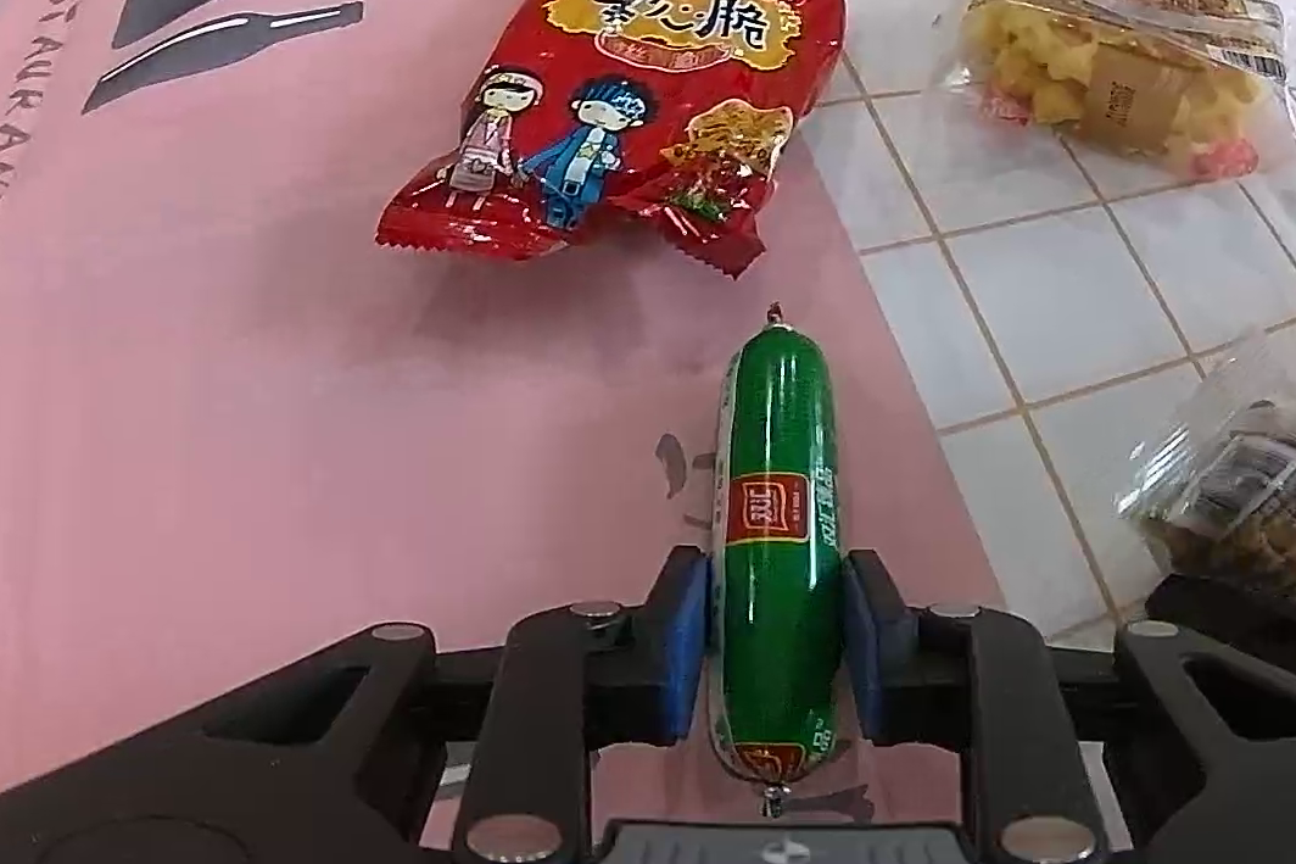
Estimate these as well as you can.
1. If the image's left-right axis were reversed, which side of the green sausage at <781, 508> would the yellow cracker pack at <1128, 57> be on: right or left?
left
2. Which side of the green sausage at <781, 508>, right or left as the camera sees it, would you poke so that it slides closer to the yellow cracker pack at <1128, 57>?
left
3. Suppose you tipped the photo onto its side so its top edge faced right. Which of the green sausage at <781, 508> or the yellow cracker pack at <1128, 57> would sit nearer the right edge?
the yellow cracker pack
